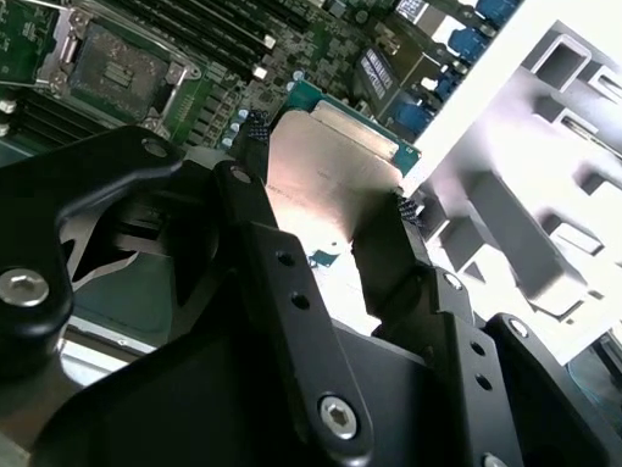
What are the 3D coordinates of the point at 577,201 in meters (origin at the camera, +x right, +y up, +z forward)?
(0.233, 0.028, 0.433)

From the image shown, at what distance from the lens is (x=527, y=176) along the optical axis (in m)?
0.42

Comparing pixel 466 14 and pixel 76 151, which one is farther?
pixel 466 14

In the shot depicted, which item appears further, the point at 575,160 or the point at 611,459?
the point at 575,160

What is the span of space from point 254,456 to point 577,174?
0.43m

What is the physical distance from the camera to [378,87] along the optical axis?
275 mm

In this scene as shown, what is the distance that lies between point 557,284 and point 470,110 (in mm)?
146

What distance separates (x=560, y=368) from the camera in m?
0.11

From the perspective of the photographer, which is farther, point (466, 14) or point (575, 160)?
point (575, 160)

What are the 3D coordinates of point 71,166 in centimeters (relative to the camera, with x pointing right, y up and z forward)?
(-4.4, 1.2, 8.6)

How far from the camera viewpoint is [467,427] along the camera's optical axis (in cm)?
7.5

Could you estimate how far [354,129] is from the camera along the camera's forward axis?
5.59 inches

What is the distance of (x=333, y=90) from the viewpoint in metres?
0.35

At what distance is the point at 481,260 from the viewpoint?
1.530 feet

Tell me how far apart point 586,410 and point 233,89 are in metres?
0.31

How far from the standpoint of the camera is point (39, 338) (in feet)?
0.20

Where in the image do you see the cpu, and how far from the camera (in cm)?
[340,162], 14.4 cm

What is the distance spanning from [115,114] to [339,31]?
0.17 m
